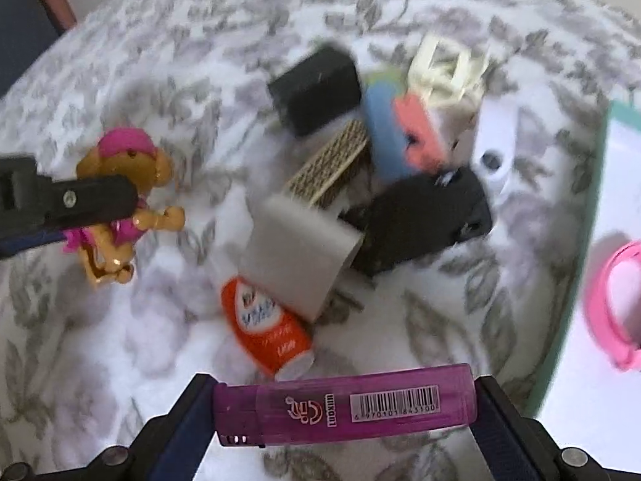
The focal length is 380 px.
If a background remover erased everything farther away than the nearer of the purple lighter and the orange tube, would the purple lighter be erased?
no

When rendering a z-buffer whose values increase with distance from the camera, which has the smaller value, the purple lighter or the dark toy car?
the purple lighter

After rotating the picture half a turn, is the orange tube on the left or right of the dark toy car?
right

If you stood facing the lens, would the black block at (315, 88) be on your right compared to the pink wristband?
yes

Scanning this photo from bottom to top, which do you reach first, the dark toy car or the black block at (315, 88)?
the dark toy car

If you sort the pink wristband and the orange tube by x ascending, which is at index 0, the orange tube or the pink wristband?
the orange tube

